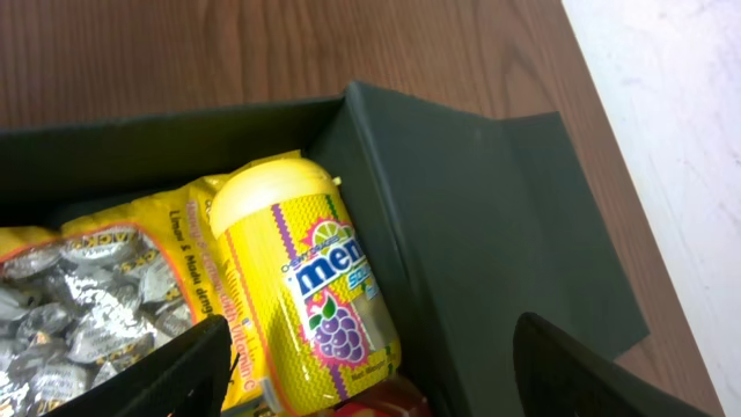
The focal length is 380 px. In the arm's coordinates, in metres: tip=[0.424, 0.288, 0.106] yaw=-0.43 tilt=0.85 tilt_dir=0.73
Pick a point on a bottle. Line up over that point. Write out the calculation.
Bottle: at (302, 289)
Going straight down, the gripper lands at: (319, 342)
Error right in the picture ≈ -0.006 m
Error up in the picture ≈ 0.018 m
Picture right, in the arm's axes = (cos(yaw), sin(yaw)) = (cos(-0.43), sin(-0.43)) = (0.909, -0.417)
Picture up, in the arm's axes = (-sin(yaw), cos(yaw)) = (0.417, 0.909)
Move = error right × picture right + error up × picture up = -0.006 × (0.909, -0.417) + 0.018 × (0.417, 0.909) = (0.002, 0.019) m
New position = tip + move = (0.424, 0.288) + (0.002, 0.019) = (0.426, 0.307) m
Distance to move = √(0.002² + 0.019²) = 0.019 m
Lined up before moving (within 0.02 m)? 0.019 < 0.02, so yes
